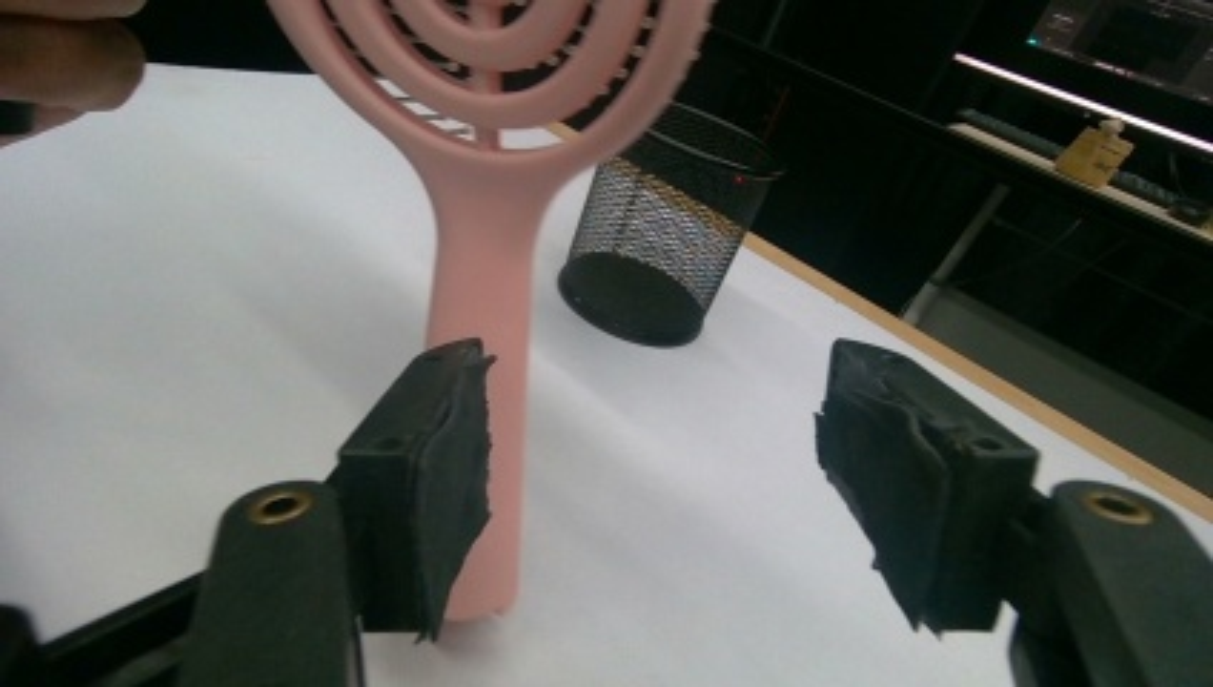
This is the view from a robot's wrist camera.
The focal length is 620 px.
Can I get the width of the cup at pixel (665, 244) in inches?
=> 3.0
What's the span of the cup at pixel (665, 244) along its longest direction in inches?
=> 5.1
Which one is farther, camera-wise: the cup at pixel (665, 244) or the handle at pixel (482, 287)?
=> cup
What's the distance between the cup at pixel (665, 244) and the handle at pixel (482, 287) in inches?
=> 6.1
